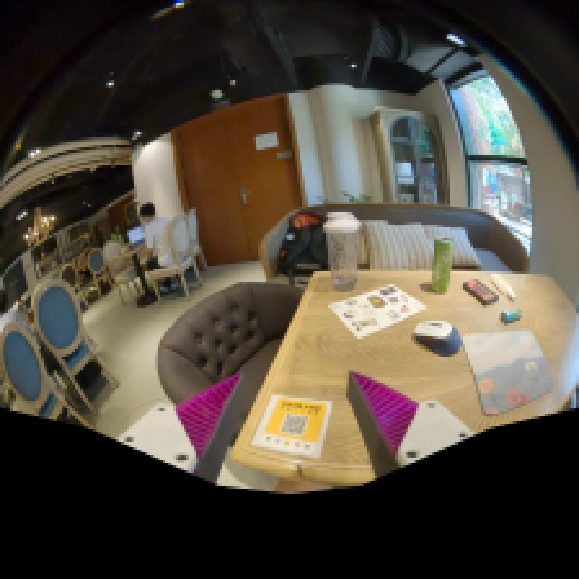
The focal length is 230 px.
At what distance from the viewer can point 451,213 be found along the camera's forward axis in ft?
4.200

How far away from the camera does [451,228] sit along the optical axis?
1.254m

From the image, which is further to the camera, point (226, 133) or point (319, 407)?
point (226, 133)

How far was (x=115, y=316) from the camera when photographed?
238.4cm

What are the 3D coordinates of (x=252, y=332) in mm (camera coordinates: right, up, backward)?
(-151, -171, -882)

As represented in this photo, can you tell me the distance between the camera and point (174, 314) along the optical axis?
221.3 centimetres

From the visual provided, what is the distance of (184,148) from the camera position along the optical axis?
2808 mm

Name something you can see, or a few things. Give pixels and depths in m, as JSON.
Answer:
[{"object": "grey armchair", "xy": [221, 332], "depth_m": 0.779}, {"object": "QR code", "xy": [290, 425], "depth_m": 0.300}, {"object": "green can", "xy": [440, 262], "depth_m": 0.509}, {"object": "sofa", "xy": [399, 215], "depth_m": 1.449}, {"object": "printed paper sheet", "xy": [378, 311], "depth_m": 0.525}, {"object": "dark computer mouse", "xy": [438, 337], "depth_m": 0.357}]

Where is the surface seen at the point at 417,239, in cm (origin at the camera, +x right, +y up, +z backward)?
(81.2, 31.8, -125.4)

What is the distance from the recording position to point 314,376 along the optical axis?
0.386 m

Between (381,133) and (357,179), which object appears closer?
(381,133)

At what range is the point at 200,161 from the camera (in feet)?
9.469

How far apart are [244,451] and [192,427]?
25.3 cm

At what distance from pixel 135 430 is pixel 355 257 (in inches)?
24.26

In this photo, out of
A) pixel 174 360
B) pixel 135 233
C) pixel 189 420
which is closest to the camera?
pixel 189 420

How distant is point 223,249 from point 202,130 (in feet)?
6.620

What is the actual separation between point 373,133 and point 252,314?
2841mm

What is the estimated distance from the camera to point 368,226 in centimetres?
140.6
